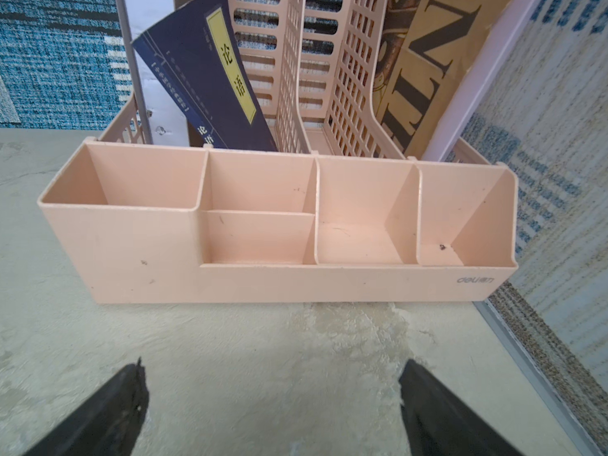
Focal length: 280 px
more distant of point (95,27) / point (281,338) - Point (95,27)
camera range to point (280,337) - 21 cm
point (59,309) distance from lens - 19 cm
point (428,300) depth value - 25 cm
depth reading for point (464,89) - 21 cm
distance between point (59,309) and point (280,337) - 17 cm
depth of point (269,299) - 22 cm
